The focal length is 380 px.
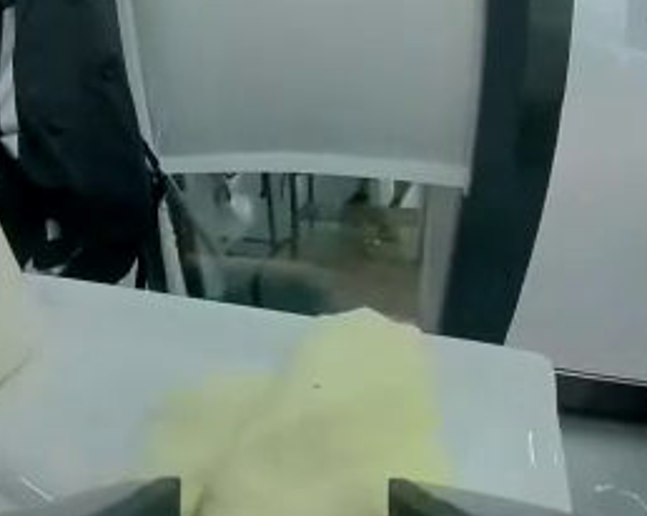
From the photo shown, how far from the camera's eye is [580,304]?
0.89 metres

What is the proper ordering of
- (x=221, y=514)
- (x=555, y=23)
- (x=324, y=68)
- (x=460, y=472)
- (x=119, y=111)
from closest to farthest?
(x=221, y=514), (x=460, y=472), (x=119, y=111), (x=555, y=23), (x=324, y=68)

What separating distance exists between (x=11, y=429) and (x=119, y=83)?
46.8 centimetres

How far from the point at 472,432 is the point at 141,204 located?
50.2 centimetres

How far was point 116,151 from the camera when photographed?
44.2 centimetres

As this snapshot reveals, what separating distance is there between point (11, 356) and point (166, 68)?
1001 mm

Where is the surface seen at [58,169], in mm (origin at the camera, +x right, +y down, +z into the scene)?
(-302, -111, 377)

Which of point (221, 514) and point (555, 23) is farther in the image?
point (555, 23)

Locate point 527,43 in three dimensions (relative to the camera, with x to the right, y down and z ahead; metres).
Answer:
(0.396, -0.417, 0.657)

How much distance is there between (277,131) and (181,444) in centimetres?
91.6

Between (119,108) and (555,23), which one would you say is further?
(555,23)

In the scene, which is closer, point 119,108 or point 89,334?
point 89,334

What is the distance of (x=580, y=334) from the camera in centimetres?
92.8

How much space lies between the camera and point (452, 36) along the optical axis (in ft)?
2.40

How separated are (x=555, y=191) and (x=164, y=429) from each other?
91.1 cm

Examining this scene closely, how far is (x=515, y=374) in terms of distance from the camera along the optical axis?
0.14 metres

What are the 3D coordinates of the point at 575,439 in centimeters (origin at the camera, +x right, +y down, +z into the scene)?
(76.9, 51.9, 96.1)

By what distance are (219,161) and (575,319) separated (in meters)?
1.05

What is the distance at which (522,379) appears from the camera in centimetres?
13.5

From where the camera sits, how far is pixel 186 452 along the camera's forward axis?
0.11 meters

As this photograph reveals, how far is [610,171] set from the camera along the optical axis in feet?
2.43

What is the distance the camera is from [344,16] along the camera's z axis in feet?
2.52

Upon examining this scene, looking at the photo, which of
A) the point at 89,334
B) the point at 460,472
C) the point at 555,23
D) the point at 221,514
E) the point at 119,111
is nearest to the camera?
the point at 221,514
